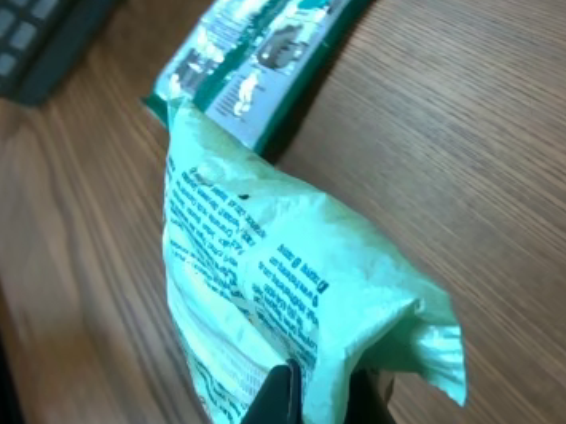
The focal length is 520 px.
deeper of the point at <11, 171> and the point at <295, 147> = the point at <11, 171>
measured distance the point at <225, 329> to the point at <313, 163> = 21.0 cm
camera-nearest of the point at <287, 318> and the point at <225, 329> = the point at <287, 318>
the point at <466, 185> or the point at <313, 163> farther away = the point at <313, 163>
spatial distance the point at <287, 318> to the point at <295, 147> = 24.3 cm
